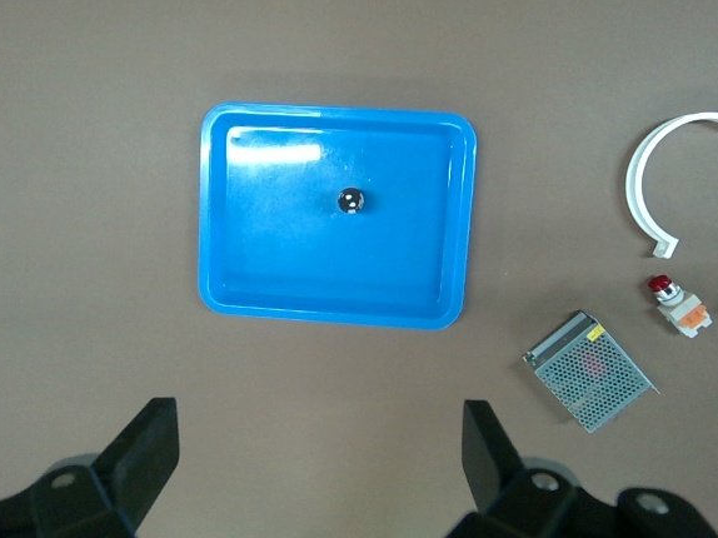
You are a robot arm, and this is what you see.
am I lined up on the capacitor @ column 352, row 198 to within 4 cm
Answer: No.
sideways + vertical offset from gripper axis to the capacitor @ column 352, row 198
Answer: It's 0.011 m to the right and 0.079 m up in the gripper's frame.
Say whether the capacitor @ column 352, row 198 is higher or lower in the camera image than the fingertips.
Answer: In the camera image, the capacitor @ column 352, row 198 appears higher than the fingertips.
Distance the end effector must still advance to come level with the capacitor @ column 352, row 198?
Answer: Looks like 0.417 m.
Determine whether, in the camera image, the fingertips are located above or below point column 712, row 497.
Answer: In the camera image, the fingertips are above point column 712, row 497.
